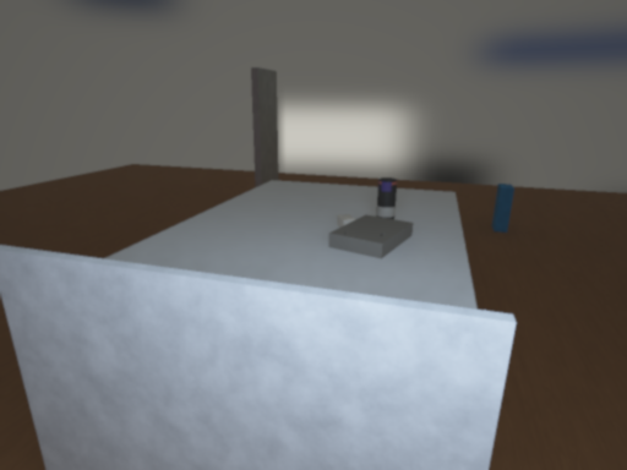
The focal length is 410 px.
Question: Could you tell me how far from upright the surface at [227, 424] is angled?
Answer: Roughly 0°.

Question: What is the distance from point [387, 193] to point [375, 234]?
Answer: Roughly 20.5 cm.

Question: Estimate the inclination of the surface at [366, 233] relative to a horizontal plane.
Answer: Roughly 0°.

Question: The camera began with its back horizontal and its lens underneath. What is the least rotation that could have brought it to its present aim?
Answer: Roughly 72°.

